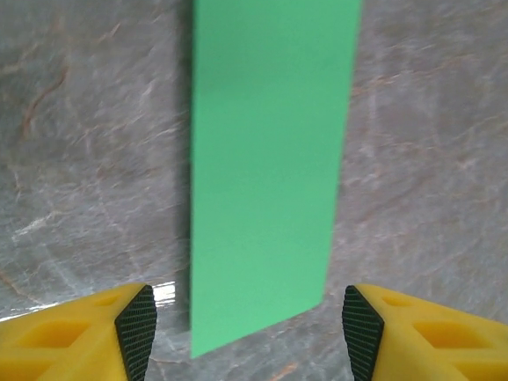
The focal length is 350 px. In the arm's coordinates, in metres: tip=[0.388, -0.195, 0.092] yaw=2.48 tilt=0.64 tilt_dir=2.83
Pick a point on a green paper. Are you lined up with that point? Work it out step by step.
Green paper: pixel (277, 19)
Where the gripper would land if lowered vertically: (152, 215)
Error right in the picture ~ 0.066 m
Error up in the picture ~ 0.086 m
Picture right, in the arm's axes = (cos(yaw), sin(yaw)) = (cos(2.48), sin(2.48)) = (-0.789, 0.614)
Picture up, in the arm's axes = (-sin(yaw), cos(yaw)) = (-0.614, -0.789)
Move = error right * picture right + error up * picture up = 0.066 * (-0.789, 0.614) + 0.086 * (-0.614, -0.789) = (-0.105, -0.027) m
Goal = tip + move = (0.388, -0.195) + (-0.105, -0.027) = (0.283, -0.222) m
Distance to move = sqrt((-0.105)**2 + (-0.027)**2) = 0.108 m
Lined up (within 0.02 m)? 0.108 >= 0.02, so no
